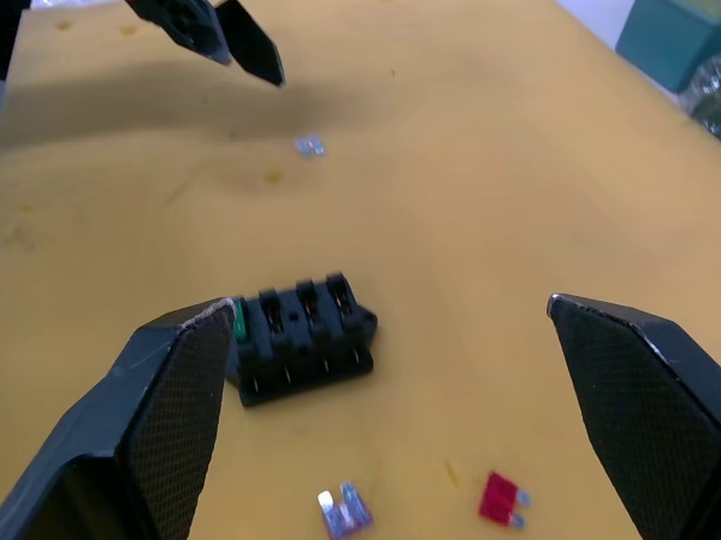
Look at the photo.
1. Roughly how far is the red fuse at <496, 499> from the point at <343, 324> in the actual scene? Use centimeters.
Roughly 9.6 centimeters.
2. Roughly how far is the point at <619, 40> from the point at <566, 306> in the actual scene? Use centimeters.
Roughly 45.6 centimeters.
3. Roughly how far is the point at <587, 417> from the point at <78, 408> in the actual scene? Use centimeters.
Roughly 8.8 centimeters.
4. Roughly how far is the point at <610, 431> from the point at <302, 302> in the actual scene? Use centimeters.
Roughly 15.7 centimeters.
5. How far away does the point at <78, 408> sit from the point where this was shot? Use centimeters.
Roughly 6.0 centimeters.
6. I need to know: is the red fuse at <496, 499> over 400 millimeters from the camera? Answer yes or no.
No.
